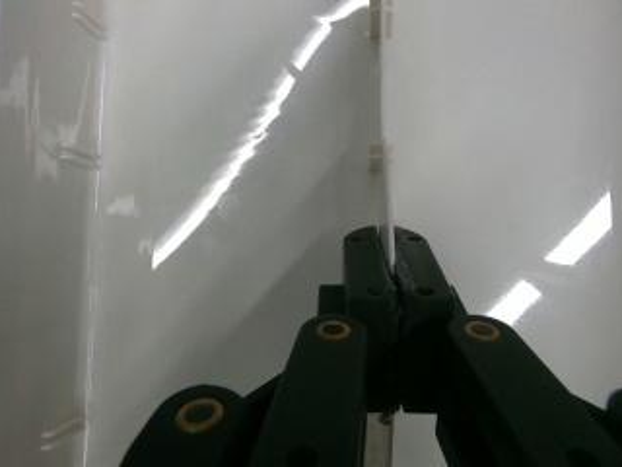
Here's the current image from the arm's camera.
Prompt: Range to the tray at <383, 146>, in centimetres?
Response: About 14.3 centimetres from the camera.

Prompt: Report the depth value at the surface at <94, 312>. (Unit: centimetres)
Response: Roughly 14.6 centimetres.

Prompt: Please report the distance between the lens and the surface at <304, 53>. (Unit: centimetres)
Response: 14.8 centimetres from the camera.

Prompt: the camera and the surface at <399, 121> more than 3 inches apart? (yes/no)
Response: yes

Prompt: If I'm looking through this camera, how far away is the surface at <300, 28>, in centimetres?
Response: Roughly 14.9 centimetres from the viewpoint.

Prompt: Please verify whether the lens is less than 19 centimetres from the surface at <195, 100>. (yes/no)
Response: yes

